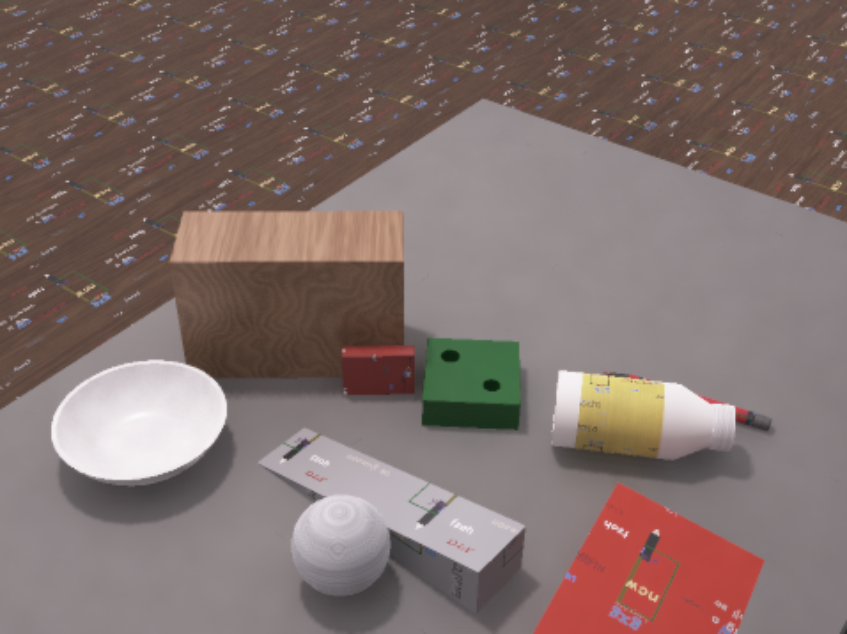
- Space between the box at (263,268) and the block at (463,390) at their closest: 0.6 in
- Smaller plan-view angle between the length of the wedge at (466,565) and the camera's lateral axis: 40°
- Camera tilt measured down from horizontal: 38°
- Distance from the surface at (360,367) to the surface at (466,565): 7.5 in
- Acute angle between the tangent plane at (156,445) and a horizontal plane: 0°
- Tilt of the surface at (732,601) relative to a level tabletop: 10°
